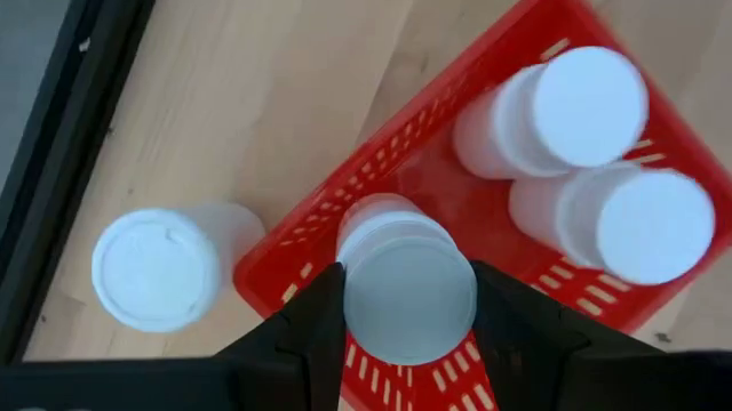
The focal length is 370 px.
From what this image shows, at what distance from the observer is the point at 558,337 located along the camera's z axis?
0.06 metres

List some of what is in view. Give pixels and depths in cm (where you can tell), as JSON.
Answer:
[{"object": "white pill bottle", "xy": [408, 284], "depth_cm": 8.9}, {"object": "red basket", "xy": [389, 144]}]

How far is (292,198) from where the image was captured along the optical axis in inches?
7.00

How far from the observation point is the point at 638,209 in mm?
110

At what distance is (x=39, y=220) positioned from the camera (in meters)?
0.16

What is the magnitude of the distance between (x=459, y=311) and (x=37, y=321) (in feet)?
0.68

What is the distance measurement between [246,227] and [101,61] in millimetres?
95

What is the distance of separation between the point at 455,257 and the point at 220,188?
0.13m

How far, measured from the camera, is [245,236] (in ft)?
0.49

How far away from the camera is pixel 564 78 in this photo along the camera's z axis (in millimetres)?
105

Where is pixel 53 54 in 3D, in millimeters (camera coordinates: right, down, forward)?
(-133, -66, 155)

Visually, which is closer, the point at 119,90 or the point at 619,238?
the point at 619,238

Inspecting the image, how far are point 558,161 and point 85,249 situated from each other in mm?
208

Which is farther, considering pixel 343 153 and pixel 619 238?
pixel 343 153

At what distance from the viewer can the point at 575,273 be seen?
0.17 metres

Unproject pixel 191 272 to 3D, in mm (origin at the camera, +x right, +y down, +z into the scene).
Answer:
(-54, 19, 112)

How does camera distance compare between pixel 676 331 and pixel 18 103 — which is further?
pixel 676 331

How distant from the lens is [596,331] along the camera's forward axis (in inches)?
2.52
